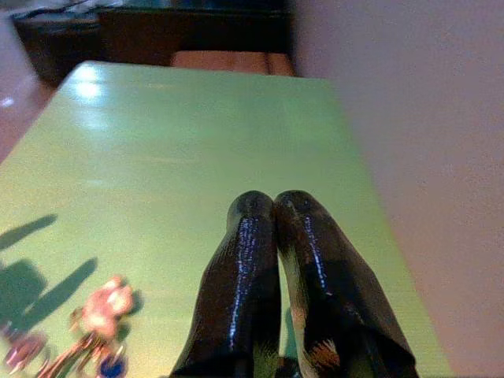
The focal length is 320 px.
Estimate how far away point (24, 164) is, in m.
0.370
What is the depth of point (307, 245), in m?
0.071
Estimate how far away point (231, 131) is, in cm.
44.0
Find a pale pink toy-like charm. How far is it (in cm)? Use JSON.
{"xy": [111, 301], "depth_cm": 25.7}
